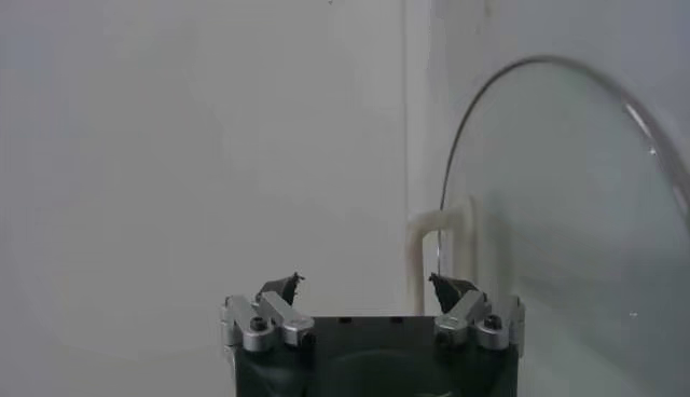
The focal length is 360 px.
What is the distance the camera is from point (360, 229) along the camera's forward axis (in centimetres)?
58.1

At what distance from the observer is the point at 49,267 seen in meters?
0.529

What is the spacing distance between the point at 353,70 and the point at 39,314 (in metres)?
0.610

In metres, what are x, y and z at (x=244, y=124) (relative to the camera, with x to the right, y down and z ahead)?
(-0.163, -0.119, 0.562)

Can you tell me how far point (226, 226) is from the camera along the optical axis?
1.827ft

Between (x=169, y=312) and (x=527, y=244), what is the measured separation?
0.524m

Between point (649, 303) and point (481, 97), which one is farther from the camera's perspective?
point (481, 97)

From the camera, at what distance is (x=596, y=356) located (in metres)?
0.172

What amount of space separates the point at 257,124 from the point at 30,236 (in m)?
0.377

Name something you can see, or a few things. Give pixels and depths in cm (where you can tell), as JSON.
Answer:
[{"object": "handle", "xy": [431, 247]}, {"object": "lid", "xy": [571, 206], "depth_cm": 18.6}]

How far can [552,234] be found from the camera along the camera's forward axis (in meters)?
0.203

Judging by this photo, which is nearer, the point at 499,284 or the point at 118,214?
the point at 499,284

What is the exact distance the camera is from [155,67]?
0.549 meters

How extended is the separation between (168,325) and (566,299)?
1.801ft

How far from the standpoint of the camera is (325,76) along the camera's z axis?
1.890 ft

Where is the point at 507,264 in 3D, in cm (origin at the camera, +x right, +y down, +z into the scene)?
(12.1, 4.9, 26.5)

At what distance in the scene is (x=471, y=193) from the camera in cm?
31.5

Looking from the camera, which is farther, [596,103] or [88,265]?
[88,265]
